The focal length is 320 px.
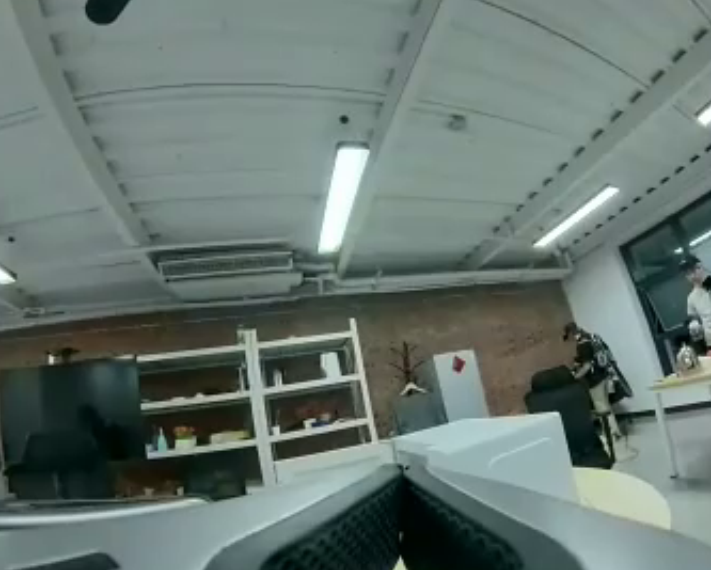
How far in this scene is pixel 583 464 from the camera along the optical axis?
1.635 meters

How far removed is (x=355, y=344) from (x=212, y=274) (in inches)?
61.18

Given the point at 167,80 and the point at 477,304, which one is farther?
the point at 477,304

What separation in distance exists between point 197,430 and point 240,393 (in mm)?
814

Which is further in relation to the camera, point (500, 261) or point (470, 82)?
point (500, 261)

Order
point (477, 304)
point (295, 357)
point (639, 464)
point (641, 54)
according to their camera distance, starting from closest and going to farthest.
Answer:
point (641, 54) < point (639, 464) < point (295, 357) < point (477, 304)

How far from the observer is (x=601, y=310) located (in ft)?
13.745

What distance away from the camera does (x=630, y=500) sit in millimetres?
494

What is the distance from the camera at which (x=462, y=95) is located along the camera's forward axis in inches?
77.75

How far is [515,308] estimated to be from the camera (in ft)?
14.774

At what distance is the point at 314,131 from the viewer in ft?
7.072

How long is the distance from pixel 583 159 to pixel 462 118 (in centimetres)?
136.5

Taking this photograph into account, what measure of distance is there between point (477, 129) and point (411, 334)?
2.546 m

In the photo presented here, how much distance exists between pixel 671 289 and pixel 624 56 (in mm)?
3503

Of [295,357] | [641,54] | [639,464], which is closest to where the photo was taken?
[641,54]

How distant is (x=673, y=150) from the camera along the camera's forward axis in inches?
96.51

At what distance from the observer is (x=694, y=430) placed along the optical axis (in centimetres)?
207.4

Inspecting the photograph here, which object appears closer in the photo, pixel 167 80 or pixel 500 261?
pixel 167 80

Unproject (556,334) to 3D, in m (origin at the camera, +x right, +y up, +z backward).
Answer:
(3.147, -0.741, -4.464)

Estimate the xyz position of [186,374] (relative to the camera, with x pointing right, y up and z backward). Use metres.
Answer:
(-1.833, -0.924, -3.297)

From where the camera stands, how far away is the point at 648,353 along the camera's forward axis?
3408mm

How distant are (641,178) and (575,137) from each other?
1591 mm

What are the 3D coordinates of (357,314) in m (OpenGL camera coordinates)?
(0.021, -0.366, -4.002)
